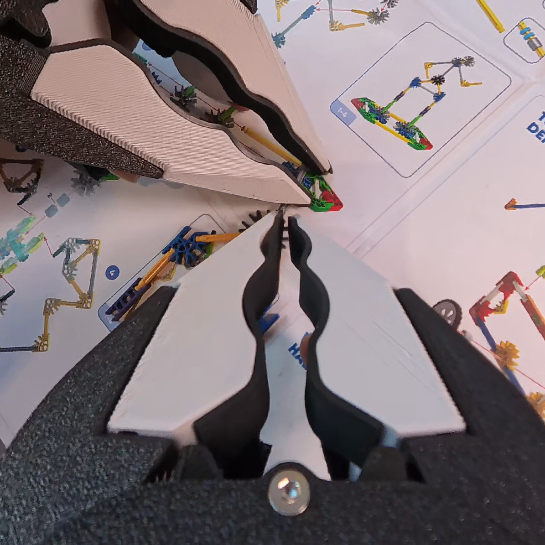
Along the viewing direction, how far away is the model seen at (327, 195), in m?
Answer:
It's about 0.166 m away.
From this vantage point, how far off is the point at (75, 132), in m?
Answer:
0.109 m.
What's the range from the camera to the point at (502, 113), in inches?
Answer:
6.2 in, roughly.
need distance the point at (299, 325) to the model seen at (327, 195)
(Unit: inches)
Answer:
I get 2.4 in.
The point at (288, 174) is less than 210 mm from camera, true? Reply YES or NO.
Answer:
YES.
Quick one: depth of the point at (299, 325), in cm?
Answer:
The depth is 16.1 cm.
